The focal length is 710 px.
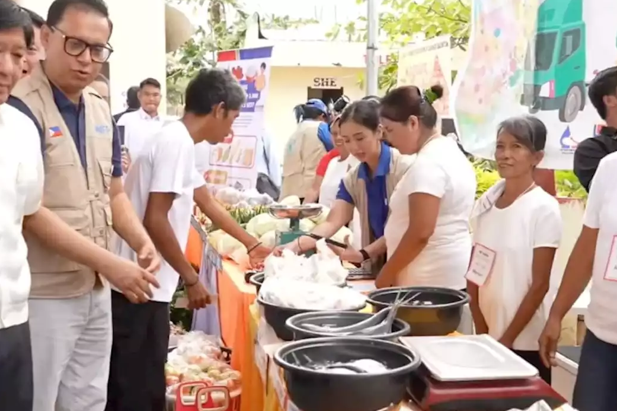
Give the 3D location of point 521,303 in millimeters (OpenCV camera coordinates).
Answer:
(731, 335, 2426)

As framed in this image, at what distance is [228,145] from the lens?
5.39 meters

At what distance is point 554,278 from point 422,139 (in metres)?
0.98

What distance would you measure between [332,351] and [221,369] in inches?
58.2

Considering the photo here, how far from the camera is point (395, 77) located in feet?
27.2

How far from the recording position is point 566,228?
3.60 metres

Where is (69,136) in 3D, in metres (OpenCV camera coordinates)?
(-0.68, -0.20, 2.02)

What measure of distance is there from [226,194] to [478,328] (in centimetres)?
238

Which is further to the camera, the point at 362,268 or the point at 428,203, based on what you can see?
the point at 362,268

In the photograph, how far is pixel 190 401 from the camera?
8.17ft

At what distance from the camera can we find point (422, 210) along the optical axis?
2.60 m

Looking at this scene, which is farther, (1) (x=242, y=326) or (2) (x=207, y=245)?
(2) (x=207, y=245)

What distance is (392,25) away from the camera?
8.45 metres

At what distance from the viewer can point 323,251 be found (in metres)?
2.58

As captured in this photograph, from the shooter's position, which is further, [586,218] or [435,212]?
[435,212]

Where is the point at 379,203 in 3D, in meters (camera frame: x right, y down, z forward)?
(0.31, -0.01, 3.15)

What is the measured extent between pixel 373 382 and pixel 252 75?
4169 mm

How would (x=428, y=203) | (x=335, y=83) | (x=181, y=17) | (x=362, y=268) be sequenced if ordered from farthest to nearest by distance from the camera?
(x=335, y=83)
(x=181, y=17)
(x=362, y=268)
(x=428, y=203)

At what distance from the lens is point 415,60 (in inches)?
177

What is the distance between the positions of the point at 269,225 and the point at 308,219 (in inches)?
8.7

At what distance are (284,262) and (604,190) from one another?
3.38ft

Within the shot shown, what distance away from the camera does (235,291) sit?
3.01 metres

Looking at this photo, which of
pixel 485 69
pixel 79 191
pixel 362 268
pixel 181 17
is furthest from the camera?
pixel 181 17
